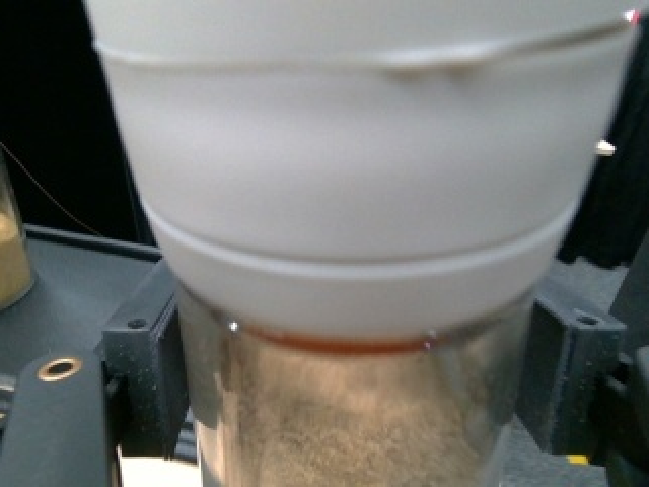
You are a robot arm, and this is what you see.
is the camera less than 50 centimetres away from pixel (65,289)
yes

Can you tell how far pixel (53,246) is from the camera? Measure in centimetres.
The depth is 29.0 centimetres.

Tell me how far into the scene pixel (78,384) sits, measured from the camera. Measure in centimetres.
5.9 centimetres from the camera.

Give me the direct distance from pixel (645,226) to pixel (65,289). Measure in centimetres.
It's about 246.6 centimetres.

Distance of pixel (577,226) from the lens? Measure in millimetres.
About 2237 millimetres.

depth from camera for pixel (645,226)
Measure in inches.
Roughly 82.9 inches from the viewpoint.

